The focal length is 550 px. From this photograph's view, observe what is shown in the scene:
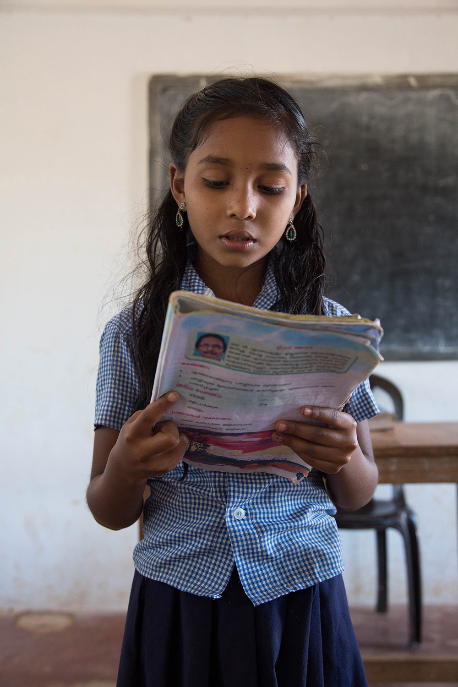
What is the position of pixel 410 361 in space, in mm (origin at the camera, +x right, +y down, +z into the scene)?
(835, 83, 2514)

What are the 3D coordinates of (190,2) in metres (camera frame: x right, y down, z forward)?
(-0.17, -1.50, 2.40)

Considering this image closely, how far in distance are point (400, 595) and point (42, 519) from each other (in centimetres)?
167

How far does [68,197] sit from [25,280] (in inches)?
16.3

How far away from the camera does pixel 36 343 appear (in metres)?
2.46

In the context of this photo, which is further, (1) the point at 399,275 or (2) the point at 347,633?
(1) the point at 399,275

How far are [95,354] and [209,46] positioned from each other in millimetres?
1468

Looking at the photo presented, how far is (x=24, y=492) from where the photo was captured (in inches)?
97.0

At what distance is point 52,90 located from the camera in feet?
7.88

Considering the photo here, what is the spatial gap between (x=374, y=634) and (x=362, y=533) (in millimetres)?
442

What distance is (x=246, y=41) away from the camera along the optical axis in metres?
2.45

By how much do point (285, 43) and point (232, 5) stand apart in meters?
0.28

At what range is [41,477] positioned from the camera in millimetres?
2471

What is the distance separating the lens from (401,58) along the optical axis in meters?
2.45

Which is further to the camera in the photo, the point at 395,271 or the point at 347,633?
the point at 395,271

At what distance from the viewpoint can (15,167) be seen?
241 cm

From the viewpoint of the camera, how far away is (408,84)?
2447 millimetres

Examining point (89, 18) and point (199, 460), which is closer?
point (199, 460)

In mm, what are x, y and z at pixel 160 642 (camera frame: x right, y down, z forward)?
(-95, 413, 754)

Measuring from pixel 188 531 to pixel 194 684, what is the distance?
0.19 meters

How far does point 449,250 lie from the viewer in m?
2.50
